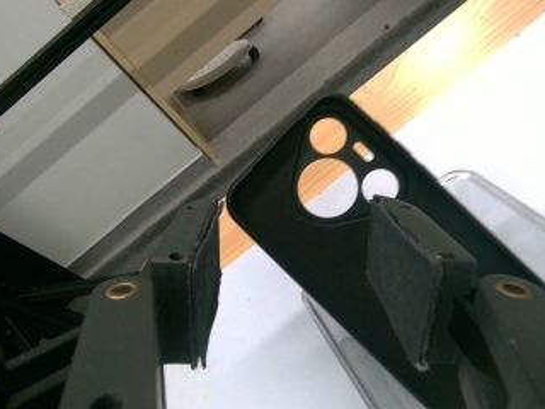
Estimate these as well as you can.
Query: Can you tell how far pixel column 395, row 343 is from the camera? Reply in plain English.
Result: Looks like 17.9 cm.
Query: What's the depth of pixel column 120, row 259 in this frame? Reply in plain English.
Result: Its depth is about 140.0 cm.
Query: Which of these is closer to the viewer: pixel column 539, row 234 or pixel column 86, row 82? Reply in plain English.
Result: It's pixel column 539, row 234.
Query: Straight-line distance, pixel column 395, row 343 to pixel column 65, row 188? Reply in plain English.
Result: Somewhere around 132.6 cm.
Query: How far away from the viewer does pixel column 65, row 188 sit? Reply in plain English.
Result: I'd say 124.6 cm.
